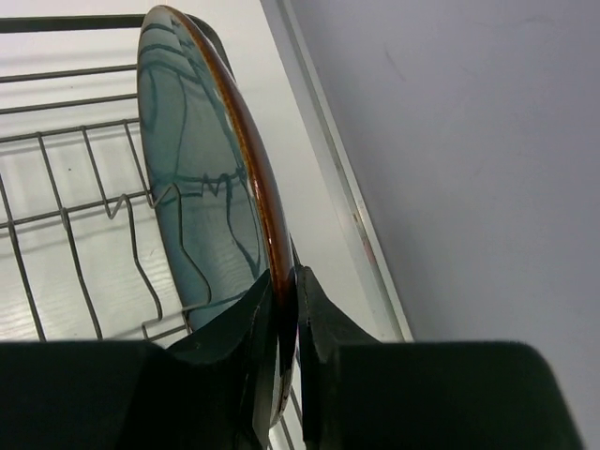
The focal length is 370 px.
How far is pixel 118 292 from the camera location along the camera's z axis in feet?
0.93

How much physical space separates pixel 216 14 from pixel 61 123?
0.605 ft

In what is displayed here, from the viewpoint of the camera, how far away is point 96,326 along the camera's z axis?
273mm

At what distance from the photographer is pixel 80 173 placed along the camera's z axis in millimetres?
291

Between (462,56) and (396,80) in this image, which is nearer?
(462,56)

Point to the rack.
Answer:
(66, 187)

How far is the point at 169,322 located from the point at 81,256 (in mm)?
83

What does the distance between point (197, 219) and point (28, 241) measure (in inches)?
5.83

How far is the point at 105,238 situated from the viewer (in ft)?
0.95

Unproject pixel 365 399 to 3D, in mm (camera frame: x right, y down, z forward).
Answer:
(5, 14, 31)

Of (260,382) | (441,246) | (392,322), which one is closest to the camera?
(260,382)

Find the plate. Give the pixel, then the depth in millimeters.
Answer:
[202,179], 196 millimeters

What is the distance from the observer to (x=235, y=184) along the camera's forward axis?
0.553 feet

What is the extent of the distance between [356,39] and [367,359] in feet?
1.25

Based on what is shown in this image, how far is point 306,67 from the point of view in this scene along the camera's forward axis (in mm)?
400

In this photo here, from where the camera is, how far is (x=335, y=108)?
412 millimetres

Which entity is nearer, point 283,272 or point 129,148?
point 283,272

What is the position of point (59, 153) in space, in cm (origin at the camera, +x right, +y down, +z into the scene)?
(-19.1, -5.9, 28.9)

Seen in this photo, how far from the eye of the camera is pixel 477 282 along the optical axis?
1.033 ft
